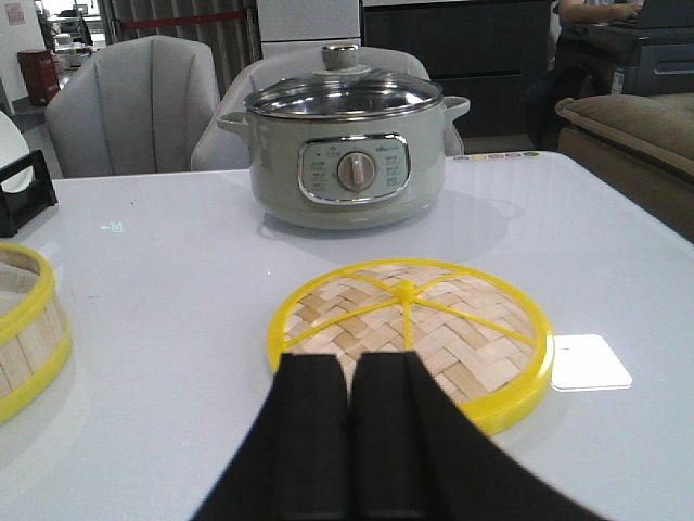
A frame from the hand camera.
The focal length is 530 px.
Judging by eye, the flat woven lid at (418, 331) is 38.1 cm from the camera.
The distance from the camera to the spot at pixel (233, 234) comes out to 63.7 cm.
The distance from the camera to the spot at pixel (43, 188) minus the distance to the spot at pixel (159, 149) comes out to -73.7 cm.
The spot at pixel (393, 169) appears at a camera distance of 56.8 cm.
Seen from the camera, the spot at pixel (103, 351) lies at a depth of 44.0 cm.
